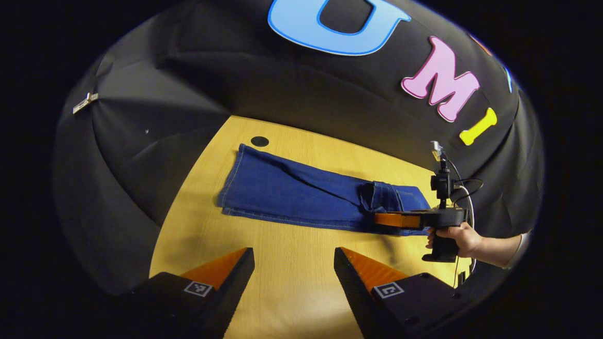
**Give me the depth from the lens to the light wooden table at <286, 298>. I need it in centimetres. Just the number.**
20.3

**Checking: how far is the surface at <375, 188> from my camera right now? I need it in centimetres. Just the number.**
40.5

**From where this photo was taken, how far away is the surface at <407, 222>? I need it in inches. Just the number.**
10.8

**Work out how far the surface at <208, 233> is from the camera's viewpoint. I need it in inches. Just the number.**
10.1

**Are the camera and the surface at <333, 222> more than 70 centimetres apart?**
No

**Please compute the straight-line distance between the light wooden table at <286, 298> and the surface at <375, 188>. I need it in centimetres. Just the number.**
35.4

